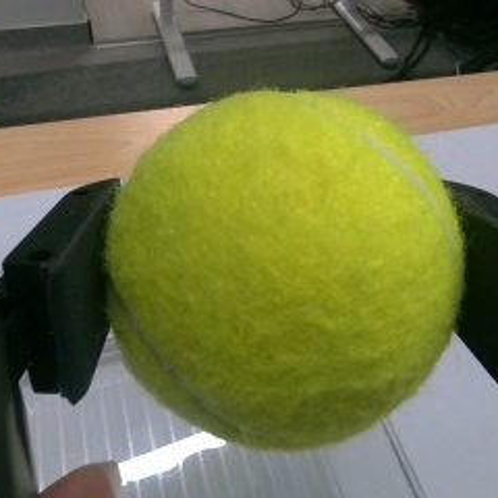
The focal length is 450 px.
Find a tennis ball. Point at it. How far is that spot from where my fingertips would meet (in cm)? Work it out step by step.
Where the fingertips would meet: pixel (264, 229), depth ≈ 10.8 cm
Tennis ball: pixel (283, 247), depth ≈ 7.3 cm
Forward = object depth − fingertip depth = 7.3 − 10.8 = -3.5 cm
Right of the fingertips ≈ 0.1 cm
Down from the fingertips ≈ 0.4 cm
Straight-line distance = √(forward² + right² + down²) = √((-3.5)² + 0.1² + 0.4²) = 3.5 cm
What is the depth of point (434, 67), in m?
1.763
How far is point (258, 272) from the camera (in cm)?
7.3
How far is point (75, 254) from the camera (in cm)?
8.1
